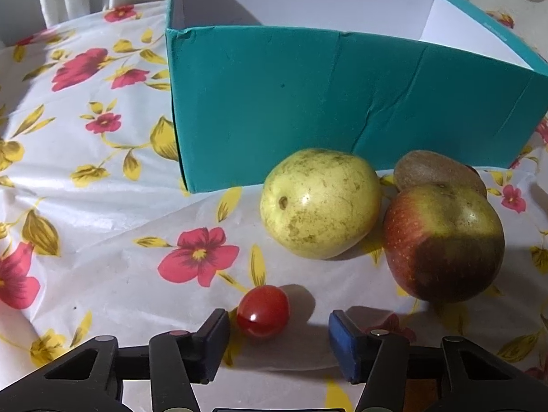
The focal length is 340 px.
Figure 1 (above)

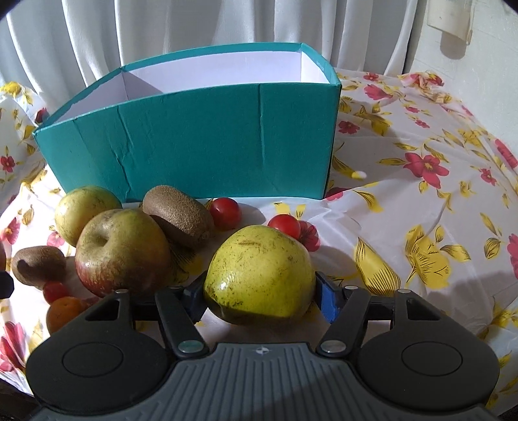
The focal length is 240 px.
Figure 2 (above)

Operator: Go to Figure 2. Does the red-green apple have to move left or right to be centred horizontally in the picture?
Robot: Right.
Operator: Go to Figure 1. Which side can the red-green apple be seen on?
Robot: Right.
